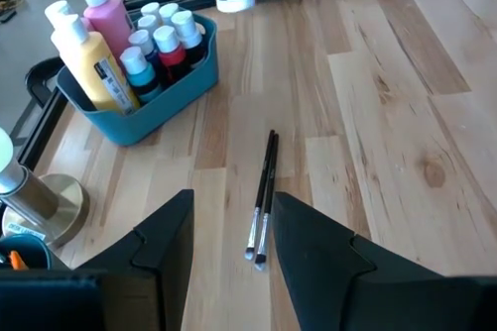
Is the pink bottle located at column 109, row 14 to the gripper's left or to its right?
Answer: left
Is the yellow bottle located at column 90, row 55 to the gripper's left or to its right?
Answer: left
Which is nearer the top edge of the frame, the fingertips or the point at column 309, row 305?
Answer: the fingertips
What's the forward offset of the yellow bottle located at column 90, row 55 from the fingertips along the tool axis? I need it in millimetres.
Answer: approximately 252 millimetres
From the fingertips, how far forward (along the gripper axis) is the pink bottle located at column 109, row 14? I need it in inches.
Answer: approximately 12.4 inches
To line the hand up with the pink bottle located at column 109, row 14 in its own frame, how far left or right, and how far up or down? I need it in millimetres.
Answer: 124 millimetres to the left / 83 millimetres up
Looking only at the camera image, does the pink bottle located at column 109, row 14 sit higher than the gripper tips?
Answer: yes
